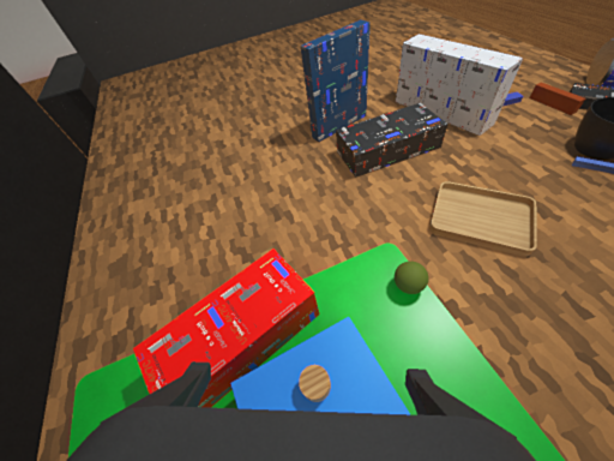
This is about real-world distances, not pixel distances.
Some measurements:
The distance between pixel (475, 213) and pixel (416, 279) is 170 mm.
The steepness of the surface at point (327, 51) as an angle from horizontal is 90°.
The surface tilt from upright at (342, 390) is 90°.
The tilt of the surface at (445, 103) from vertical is 0°.
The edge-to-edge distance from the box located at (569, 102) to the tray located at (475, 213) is 262 mm.
